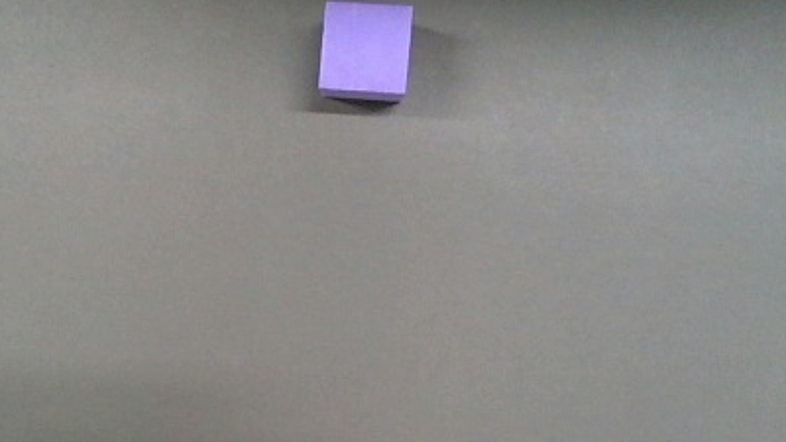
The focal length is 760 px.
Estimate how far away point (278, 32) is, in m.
0.588
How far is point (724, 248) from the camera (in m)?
0.580
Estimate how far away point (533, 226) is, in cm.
59.1
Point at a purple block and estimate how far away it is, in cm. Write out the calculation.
Location: (364, 55)
Endpoints: (361, 98), (369, 4)
Size in the image = √((369 - 361)² + (98 - 4)²) = 94 px
True size ≈ 6.4 cm
Depth = focal length × true size / size in the image = 760 × 6.4 / 94 = 51.7 cm
